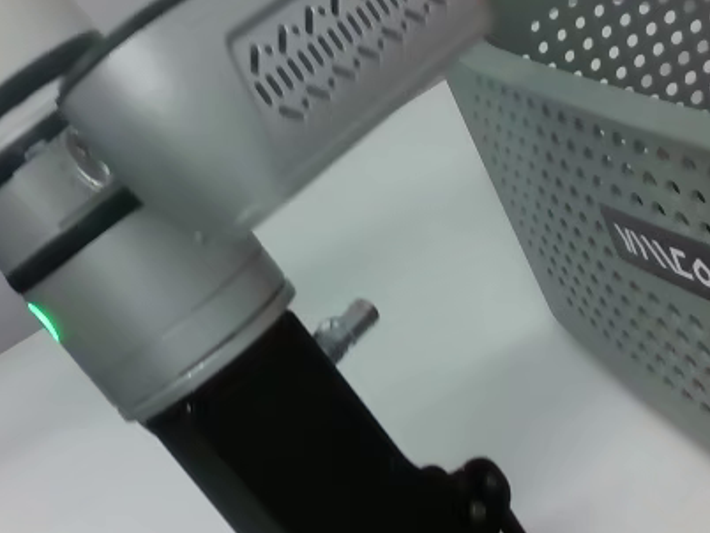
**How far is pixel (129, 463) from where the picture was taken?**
0.544 meters

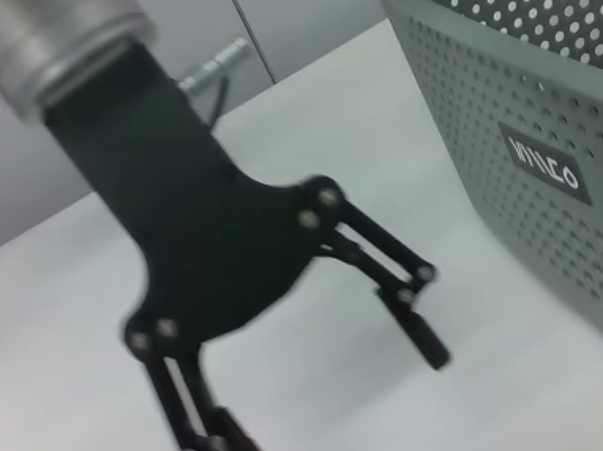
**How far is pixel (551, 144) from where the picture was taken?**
0.344 meters

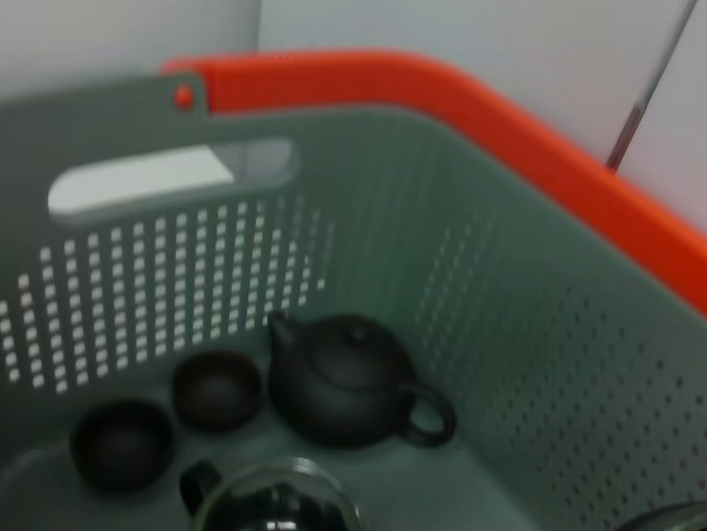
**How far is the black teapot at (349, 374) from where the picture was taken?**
0.408 meters

